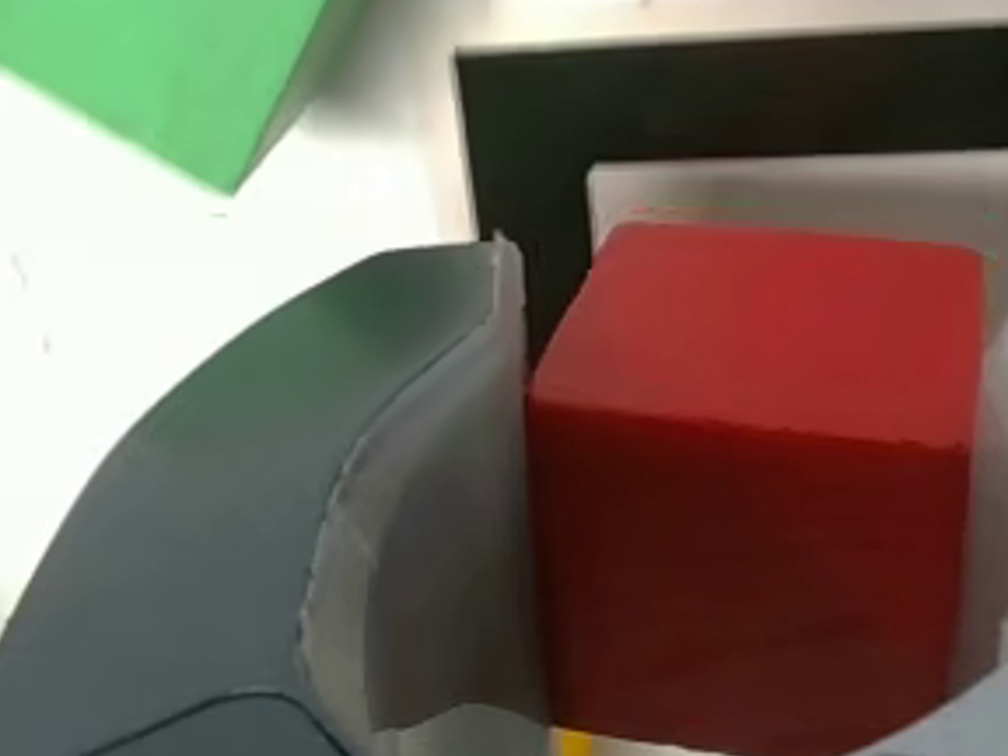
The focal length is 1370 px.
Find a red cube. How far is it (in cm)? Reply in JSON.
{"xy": [757, 484], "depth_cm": 11.6}
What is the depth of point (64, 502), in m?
0.25
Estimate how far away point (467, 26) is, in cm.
19.1
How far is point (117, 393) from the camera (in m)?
0.23
